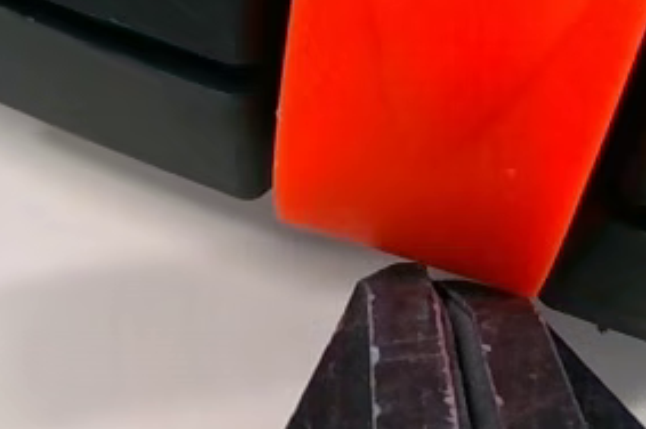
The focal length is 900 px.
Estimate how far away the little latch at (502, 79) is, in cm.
7.1
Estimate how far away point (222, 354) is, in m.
0.106
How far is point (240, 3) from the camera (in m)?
0.072
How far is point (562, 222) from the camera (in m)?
0.080
